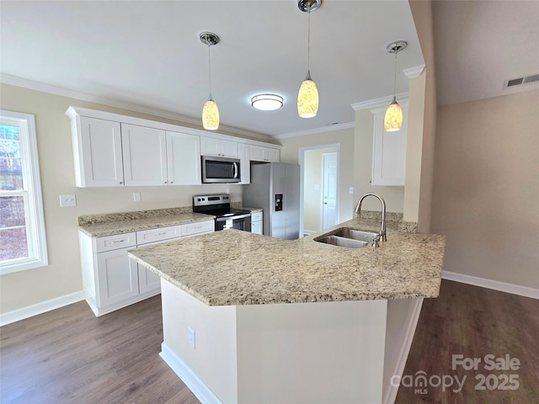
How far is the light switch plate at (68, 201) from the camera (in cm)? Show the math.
Endpoints: (59, 201), (76, 201)
Physical span ≈ 19.0 cm
Span in pixels = 76 - 59 = 17 px
Focal length ≈ 230 px
Depth = focal length × physical span / span in pixels = 230 × 19.0 / 17 = 257.1 cm
